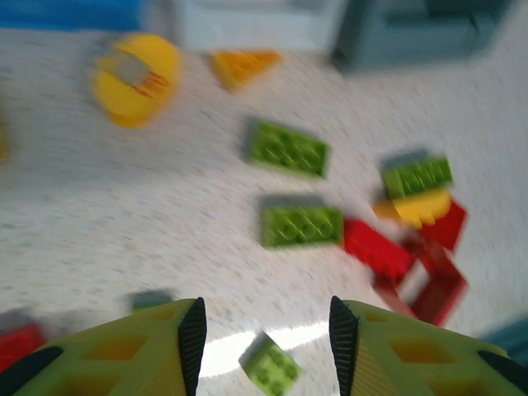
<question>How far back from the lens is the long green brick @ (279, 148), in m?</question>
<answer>Approx. 0.251m.</answer>
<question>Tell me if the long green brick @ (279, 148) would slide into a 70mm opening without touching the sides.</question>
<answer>Yes.</answer>
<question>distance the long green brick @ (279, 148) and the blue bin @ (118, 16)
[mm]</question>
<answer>Approx. 138mm.</answer>
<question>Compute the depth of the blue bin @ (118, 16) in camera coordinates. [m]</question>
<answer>Approx. 0.200m.</answer>
